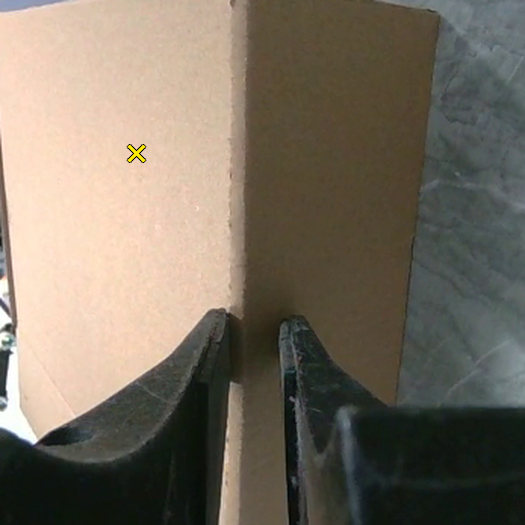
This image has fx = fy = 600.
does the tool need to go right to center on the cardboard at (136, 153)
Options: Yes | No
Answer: No
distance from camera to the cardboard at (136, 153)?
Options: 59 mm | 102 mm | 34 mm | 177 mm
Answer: 177 mm
